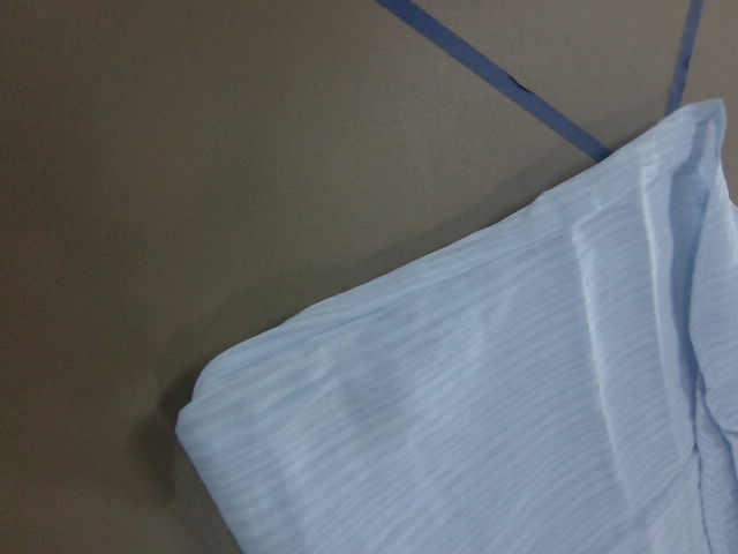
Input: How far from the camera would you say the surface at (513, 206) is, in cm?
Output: 23.2 cm
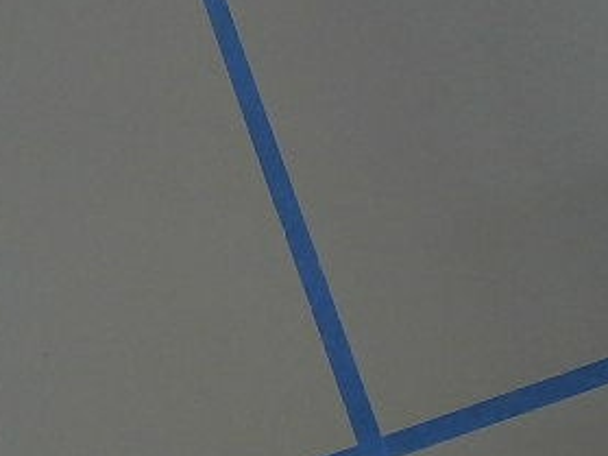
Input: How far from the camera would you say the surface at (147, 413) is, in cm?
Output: 41.3 cm
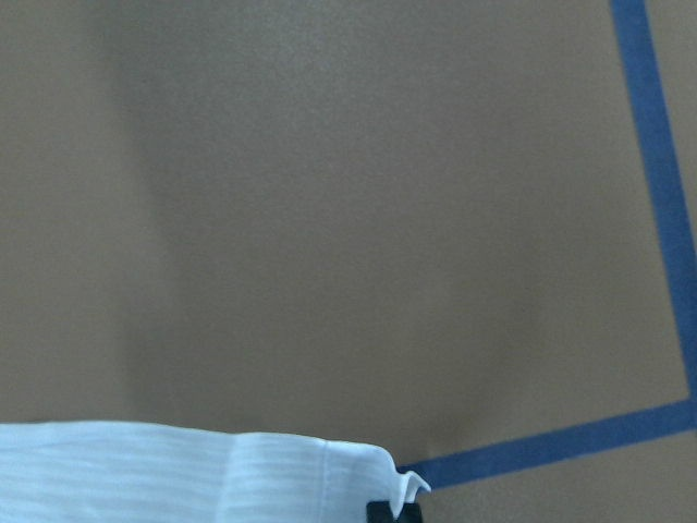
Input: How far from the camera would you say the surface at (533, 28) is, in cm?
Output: 14.9 cm
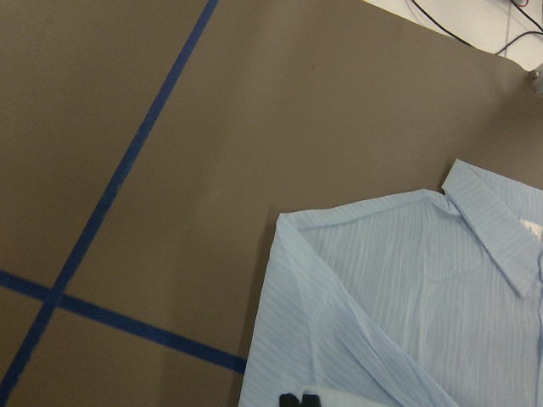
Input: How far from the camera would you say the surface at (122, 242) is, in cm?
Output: 30.9 cm
